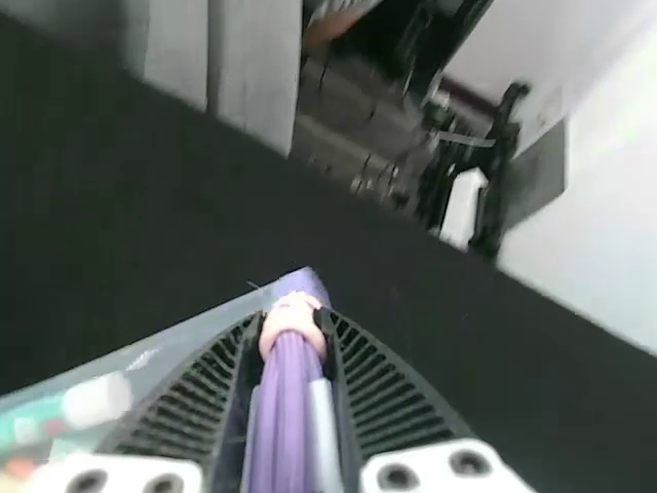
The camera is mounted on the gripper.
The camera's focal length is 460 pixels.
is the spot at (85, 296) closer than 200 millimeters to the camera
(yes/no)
No
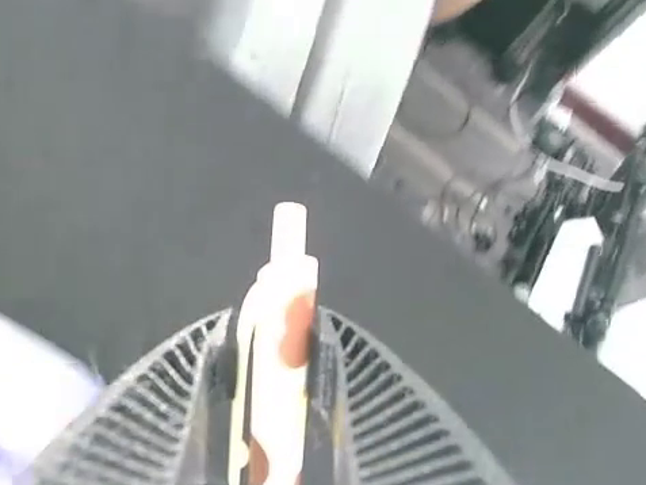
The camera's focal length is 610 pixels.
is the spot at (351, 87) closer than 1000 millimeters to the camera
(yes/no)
Yes
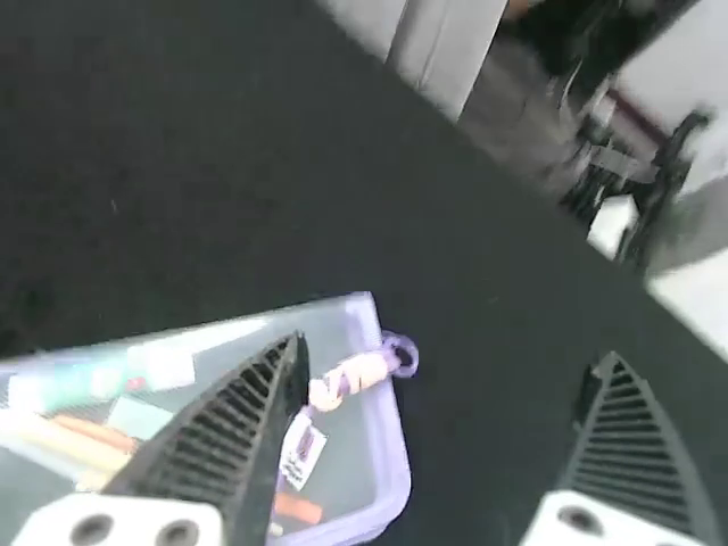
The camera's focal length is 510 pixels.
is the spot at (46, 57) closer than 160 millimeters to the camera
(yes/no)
No
